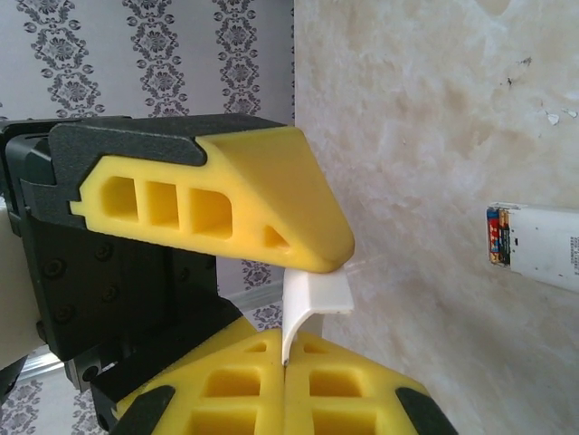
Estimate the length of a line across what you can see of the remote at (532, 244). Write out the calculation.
Physical size ≈ 5.2 cm
Endpoints: (529, 277), (537, 206)
Size in the image = √((537 − 529)² + (277 − 206)²) = 71 px
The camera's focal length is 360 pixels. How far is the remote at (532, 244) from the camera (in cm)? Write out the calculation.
Depth = focal length × physical size / size in the image = 360 × 5.2 / 71 = 26.4 cm
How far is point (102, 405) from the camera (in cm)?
11.9
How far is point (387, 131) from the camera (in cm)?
39.8
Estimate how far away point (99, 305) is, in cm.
12.2
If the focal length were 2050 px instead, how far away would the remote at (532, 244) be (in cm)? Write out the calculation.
Depth = focal length × physical size / size in the image = 2050 × 5.2 / 71 = 150.1 cm
